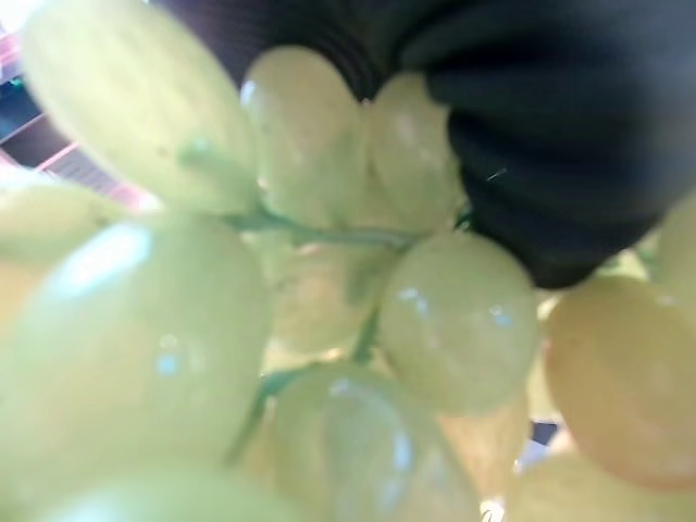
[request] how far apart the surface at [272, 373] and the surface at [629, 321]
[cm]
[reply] ~6.4 cm
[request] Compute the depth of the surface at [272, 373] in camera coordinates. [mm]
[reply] ~61 mm
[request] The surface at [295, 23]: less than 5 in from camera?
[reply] Yes
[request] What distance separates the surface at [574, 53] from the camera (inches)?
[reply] ~1.7 in
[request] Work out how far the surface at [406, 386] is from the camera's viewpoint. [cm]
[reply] ~6.8 cm
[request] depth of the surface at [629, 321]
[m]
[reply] ~0.060 m
